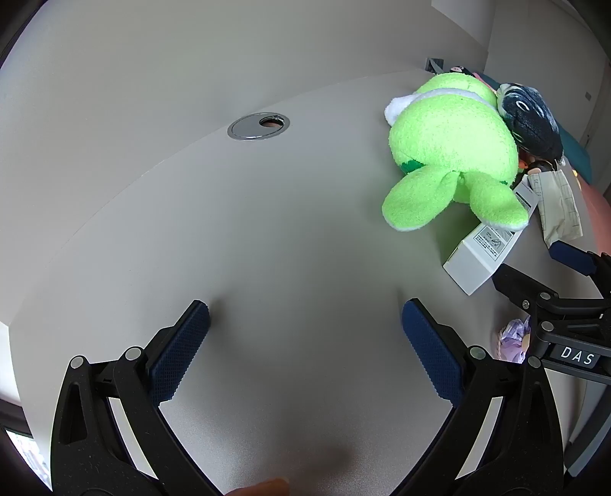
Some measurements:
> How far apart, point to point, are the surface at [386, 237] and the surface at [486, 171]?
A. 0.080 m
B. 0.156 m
A. 0.080 m
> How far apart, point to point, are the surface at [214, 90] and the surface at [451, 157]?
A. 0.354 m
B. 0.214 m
B. 0.214 m
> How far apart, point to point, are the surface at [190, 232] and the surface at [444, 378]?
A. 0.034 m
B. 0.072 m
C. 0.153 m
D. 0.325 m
C. 0.153 m
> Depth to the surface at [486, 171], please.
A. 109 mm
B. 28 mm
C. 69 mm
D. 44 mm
A. 109 mm
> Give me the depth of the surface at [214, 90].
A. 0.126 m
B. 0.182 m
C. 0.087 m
B. 0.182 m
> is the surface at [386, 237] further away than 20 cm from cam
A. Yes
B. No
B. No
